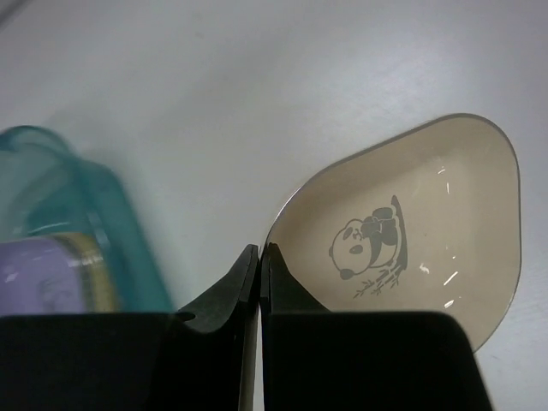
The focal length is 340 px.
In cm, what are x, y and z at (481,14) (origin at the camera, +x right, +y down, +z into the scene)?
(15.4, -14.5, 25.1)

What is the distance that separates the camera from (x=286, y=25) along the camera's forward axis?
30.0 centimetres

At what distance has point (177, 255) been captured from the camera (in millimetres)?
353

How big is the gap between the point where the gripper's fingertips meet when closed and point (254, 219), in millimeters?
174

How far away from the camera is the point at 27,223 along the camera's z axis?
42.3 cm

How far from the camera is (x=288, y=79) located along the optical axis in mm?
303

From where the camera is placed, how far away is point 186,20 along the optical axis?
1.094 feet

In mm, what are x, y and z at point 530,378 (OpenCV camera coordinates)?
(193, 129, 254)

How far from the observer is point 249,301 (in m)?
0.087

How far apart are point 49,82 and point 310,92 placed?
1.057 feet

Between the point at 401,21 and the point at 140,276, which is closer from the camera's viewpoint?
the point at 401,21

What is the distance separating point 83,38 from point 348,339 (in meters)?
0.461

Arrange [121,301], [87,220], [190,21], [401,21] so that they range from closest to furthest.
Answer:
[401,21] < [190,21] < [121,301] < [87,220]

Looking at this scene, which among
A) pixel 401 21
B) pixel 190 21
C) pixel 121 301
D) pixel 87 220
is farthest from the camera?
pixel 87 220

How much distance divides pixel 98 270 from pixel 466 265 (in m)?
0.329

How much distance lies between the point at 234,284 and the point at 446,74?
0.253 m

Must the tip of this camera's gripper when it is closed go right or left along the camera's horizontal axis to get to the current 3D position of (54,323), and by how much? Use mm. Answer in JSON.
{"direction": "left", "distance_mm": 17}

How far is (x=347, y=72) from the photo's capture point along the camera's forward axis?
285 mm

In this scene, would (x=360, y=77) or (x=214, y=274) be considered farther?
(x=214, y=274)

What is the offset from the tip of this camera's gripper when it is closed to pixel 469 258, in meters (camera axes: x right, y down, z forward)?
(0.142, 0.016, 0.087)

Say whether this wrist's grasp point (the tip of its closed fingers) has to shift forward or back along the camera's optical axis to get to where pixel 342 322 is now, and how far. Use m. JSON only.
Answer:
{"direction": "back", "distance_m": 0.116}

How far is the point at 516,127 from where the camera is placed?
247mm

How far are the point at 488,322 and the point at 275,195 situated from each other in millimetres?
197

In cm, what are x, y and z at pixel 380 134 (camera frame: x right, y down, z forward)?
(8.7, -6.1, 28.0)

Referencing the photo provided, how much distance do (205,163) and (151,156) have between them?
65 millimetres

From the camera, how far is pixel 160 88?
34.8 centimetres

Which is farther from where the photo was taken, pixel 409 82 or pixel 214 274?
pixel 214 274
